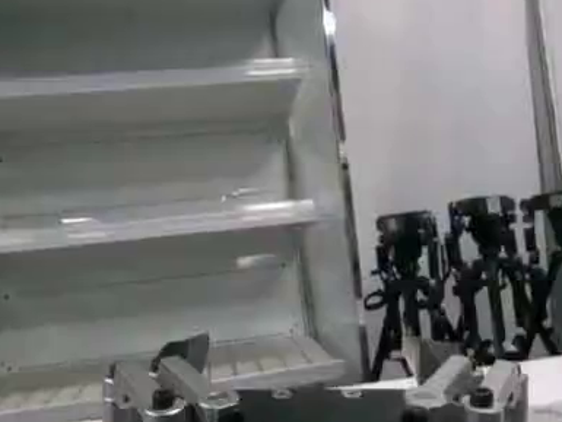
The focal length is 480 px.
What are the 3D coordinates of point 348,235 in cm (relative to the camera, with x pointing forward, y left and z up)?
(101.3, -14.0, -5.3)

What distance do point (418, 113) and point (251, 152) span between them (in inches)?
28.32

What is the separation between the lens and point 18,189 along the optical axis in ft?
4.546

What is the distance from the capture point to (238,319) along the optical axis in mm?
1420

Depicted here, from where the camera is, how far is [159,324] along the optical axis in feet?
4.530

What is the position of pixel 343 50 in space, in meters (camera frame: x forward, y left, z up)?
(1.820, -0.234, 0.598)

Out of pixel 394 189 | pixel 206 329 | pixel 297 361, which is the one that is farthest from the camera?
pixel 394 189

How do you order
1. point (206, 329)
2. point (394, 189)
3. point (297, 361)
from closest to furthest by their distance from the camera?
point (297, 361) → point (206, 329) → point (394, 189)

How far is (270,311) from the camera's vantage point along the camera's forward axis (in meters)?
1.437

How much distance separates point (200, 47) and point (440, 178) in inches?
38.95

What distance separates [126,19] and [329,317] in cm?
106.5

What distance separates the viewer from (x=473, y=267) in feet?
4.537

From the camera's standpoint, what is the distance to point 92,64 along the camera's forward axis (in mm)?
1465

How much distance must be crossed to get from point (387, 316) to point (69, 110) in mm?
1012

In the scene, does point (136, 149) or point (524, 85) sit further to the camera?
point (524, 85)

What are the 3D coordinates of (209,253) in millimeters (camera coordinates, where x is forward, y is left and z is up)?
(1425, 212, -126)

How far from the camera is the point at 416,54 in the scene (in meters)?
1.875

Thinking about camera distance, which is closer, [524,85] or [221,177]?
[221,177]

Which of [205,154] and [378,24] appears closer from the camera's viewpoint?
[205,154]

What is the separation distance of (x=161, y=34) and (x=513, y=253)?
4.110 feet

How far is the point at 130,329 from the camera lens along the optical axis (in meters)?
1.366

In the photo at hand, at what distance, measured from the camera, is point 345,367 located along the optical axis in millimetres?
1060

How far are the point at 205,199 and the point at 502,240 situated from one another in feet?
2.857
